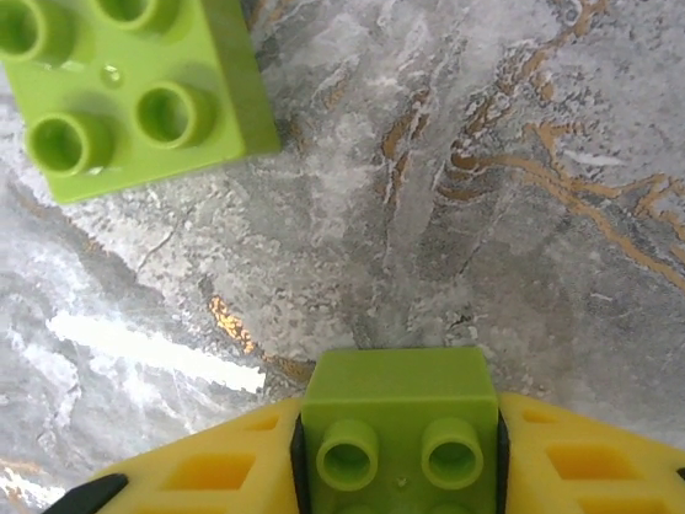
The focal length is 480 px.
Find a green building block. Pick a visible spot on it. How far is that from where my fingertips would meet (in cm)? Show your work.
Where the fingertips would meet: pixel (400, 419), depth ≈ 9.3 cm
Green building block: pixel (127, 53), depth ≈ 6.7 cm
Forward = object depth - fingertip depth = 6.7 - 9.3 = -2.6 cm
Right of the fingertips ≈ -3.9 cm
Down from the fingertips ≈ -6.1 cm
Straight-line distance = √(forward² + right² + down²) = √((-2.6)² + (-3.9)² + (-6.1)²) = 7.7 cm
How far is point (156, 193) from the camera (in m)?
0.092
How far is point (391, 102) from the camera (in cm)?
8.6
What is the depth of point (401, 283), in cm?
9.3
